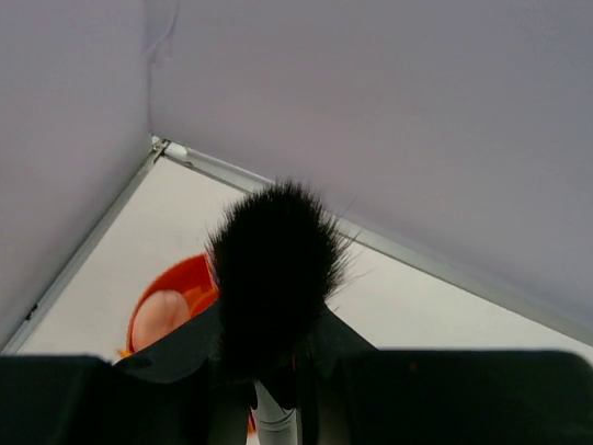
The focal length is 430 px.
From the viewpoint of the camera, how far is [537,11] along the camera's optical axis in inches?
11.41

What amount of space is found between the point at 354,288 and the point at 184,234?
0.660 ft

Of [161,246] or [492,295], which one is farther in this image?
[492,295]

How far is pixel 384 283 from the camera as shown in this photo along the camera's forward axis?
0.503 m

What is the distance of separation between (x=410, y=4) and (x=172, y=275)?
0.279 metres

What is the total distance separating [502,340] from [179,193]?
0.417 meters

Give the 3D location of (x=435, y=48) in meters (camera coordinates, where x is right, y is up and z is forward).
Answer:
(0.108, 0.135, 0.336)

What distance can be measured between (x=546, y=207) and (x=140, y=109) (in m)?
0.444

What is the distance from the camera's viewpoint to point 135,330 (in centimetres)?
32.2

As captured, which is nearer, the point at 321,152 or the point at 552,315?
the point at 321,152

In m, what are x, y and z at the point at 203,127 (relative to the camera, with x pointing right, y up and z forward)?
(-0.109, 0.111, 0.505)

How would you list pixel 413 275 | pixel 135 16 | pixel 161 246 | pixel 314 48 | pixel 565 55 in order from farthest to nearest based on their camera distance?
pixel 413 275
pixel 161 246
pixel 135 16
pixel 314 48
pixel 565 55

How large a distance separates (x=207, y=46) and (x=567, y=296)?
0.496 m

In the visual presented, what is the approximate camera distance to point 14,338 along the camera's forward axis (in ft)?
1.286

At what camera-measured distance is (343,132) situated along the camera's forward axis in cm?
43.9

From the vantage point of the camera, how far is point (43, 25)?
298 millimetres

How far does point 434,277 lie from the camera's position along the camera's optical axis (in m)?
0.523

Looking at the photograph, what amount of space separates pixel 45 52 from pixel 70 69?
0.037m

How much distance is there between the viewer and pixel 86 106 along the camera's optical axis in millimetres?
387

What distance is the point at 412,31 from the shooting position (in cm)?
33.1

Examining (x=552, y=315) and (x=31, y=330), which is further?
(x=552, y=315)

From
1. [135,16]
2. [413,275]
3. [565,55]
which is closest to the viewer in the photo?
[565,55]

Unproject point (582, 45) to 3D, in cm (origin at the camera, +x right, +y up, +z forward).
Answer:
(19.6, 12.1, 29.6)
